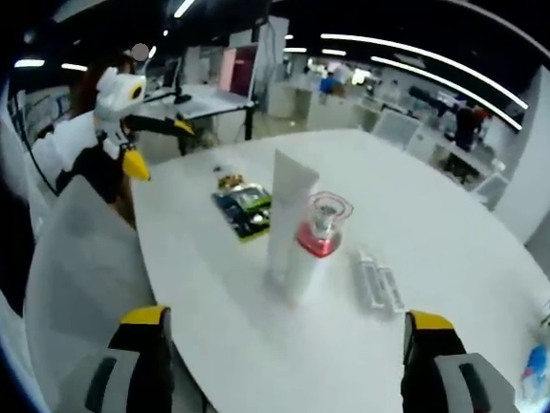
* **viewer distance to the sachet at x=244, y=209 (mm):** 411
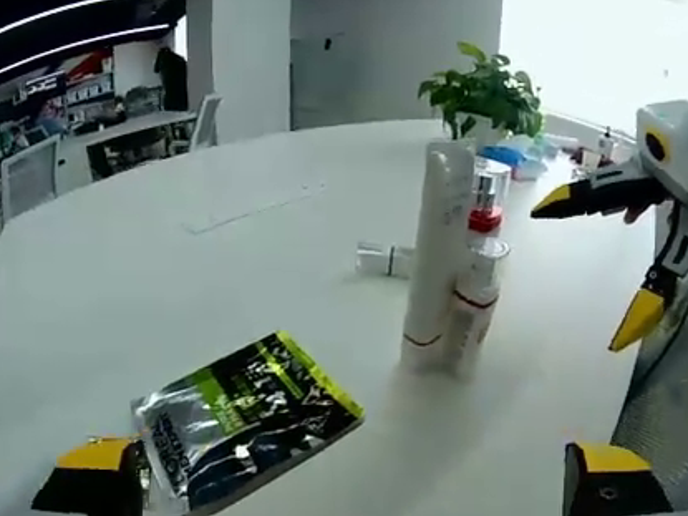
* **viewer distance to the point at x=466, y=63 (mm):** 2311
